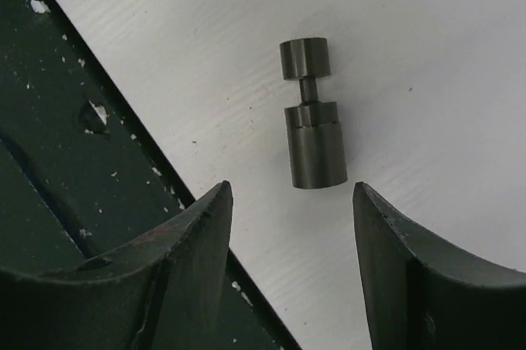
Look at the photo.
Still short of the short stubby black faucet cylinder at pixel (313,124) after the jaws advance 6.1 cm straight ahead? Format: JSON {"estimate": false}
